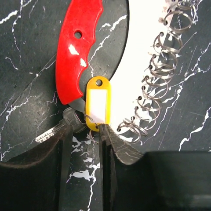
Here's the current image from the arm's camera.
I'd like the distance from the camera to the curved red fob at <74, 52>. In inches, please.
About 5.5in.
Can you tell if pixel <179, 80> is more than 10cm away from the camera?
yes
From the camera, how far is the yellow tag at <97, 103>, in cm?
I'd say 15.2cm.
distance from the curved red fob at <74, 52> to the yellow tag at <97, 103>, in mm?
Just about 46mm.
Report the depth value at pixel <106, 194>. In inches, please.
The depth is 3.6in.
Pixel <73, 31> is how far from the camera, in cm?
The depth is 13.7cm.
